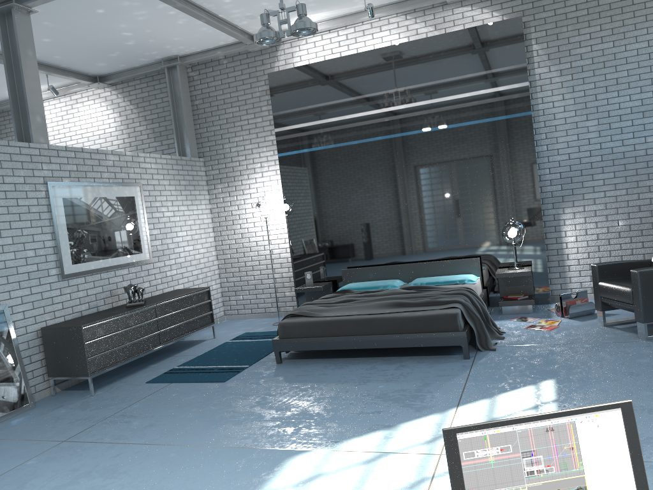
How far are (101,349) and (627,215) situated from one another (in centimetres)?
605

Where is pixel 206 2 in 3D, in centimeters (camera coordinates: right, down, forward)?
(-137, -277, 648)

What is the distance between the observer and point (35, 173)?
5.66 m

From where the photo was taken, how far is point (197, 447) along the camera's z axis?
377cm

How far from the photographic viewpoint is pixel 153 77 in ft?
28.8

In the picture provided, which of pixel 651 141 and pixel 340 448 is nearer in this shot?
pixel 340 448

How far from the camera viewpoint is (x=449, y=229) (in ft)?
23.9

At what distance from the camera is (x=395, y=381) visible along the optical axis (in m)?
4.66

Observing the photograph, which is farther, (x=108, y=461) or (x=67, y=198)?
(x=67, y=198)

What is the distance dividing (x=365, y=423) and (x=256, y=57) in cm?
596

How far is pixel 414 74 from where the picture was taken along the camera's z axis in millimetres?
7260

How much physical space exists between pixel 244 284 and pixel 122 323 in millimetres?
2868

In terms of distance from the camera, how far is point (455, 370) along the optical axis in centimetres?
476

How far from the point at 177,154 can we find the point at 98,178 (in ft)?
6.74

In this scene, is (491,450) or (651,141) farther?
(651,141)

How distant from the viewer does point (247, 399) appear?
184 inches

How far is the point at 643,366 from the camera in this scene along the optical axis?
429 centimetres

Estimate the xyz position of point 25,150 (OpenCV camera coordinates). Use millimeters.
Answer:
(-2968, -929, 5583)

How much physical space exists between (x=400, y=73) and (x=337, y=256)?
258 centimetres

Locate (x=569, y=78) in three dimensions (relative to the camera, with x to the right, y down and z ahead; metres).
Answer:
(2.91, -2.00, 6.78)

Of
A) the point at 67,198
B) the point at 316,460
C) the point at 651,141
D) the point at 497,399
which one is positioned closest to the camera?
the point at 316,460

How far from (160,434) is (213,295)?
14.6ft

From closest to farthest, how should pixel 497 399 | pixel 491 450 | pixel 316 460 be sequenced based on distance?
pixel 491 450, pixel 316 460, pixel 497 399
